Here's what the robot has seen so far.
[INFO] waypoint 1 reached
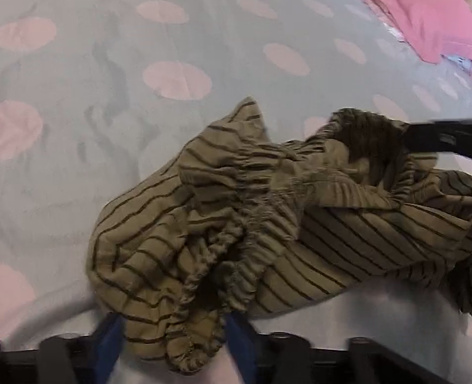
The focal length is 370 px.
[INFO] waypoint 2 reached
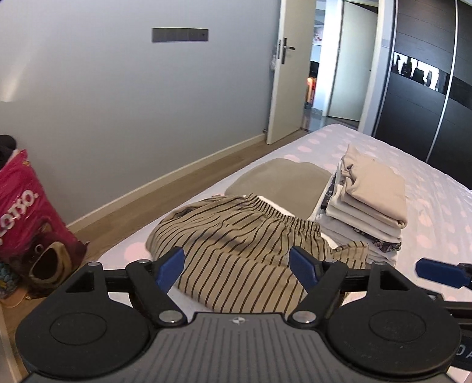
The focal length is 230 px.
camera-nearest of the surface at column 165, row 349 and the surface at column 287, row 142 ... surface at column 165, row 349
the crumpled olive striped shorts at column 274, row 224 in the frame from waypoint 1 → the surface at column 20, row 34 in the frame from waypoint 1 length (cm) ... 34
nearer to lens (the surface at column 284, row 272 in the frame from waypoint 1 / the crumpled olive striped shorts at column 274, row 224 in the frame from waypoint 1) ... crumpled olive striped shorts at column 274, row 224 in the frame from waypoint 1
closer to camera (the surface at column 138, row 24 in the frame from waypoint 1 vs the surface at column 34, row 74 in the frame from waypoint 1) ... surface at column 34, row 74 in the frame from waypoint 1
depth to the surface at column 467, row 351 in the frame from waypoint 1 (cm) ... 32
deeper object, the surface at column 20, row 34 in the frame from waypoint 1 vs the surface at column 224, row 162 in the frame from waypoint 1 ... surface at column 20, row 34 in the frame from waypoint 1
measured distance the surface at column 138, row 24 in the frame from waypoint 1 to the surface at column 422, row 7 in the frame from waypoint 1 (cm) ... 75
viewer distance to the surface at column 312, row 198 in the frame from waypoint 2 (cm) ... 61
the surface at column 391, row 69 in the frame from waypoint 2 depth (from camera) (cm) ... 138
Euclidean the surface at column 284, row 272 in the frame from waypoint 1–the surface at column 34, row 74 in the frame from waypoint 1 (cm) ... 27
